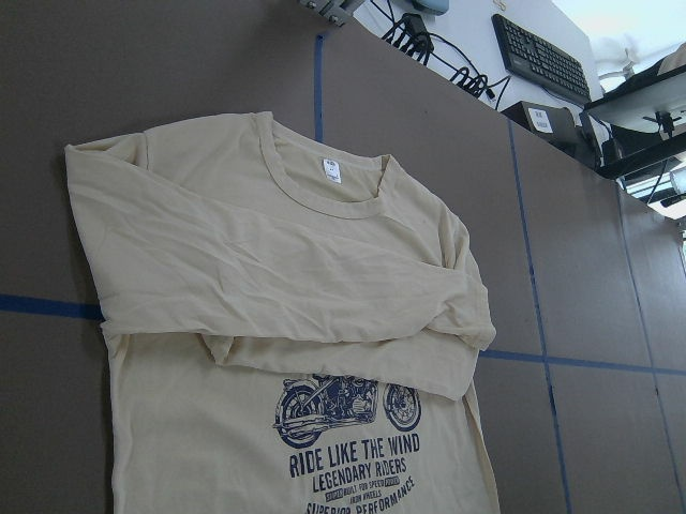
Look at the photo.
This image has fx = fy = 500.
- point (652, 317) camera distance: 103 cm
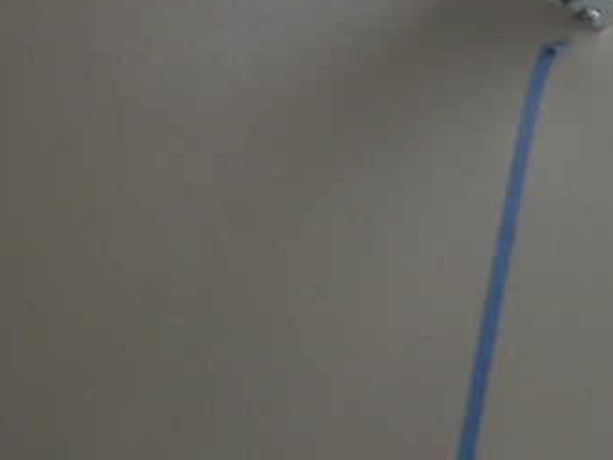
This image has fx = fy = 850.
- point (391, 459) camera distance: 34 cm
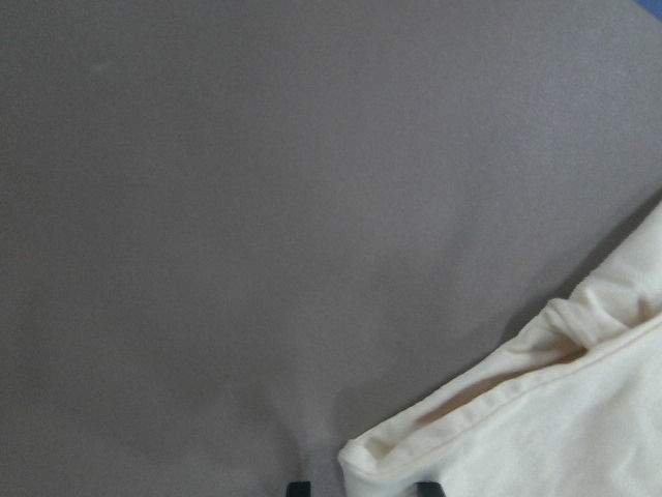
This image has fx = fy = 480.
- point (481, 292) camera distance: 17 cm
